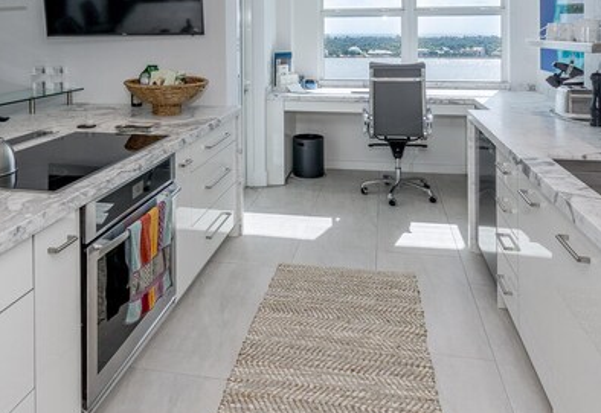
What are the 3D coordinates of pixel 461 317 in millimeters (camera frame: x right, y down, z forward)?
(774, 533, 3100)

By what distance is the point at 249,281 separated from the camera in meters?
3.51

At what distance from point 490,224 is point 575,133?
2.09ft

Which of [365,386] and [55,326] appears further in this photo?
[365,386]

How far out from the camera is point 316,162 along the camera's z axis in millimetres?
6127

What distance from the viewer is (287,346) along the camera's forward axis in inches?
109

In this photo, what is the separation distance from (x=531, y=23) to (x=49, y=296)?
548 cm

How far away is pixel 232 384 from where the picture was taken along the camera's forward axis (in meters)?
2.45

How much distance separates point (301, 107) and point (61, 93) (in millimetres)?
2431

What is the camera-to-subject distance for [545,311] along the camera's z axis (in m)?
2.21

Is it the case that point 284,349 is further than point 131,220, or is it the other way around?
point 284,349

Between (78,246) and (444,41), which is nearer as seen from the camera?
(78,246)

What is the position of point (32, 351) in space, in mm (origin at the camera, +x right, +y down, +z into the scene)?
(-720, 388, 1665)

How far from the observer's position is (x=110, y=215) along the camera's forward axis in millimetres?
2125

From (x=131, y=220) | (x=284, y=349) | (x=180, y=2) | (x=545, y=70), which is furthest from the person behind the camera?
(x=545, y=70)

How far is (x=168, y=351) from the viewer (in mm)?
2715

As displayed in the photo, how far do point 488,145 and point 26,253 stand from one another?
8.10ft

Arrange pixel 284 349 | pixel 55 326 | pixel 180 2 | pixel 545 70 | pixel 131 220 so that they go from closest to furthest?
pixel 55 326 < pixel 131 220 < pixel 284 349 < pixel 180 2 < pixel 545 70

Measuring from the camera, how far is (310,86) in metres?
6.22

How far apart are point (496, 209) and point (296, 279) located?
3.72 ft

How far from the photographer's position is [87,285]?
76.8 inches

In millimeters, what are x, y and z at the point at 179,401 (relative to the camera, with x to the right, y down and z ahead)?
(-453, 722, 2349)

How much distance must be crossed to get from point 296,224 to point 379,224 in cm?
61
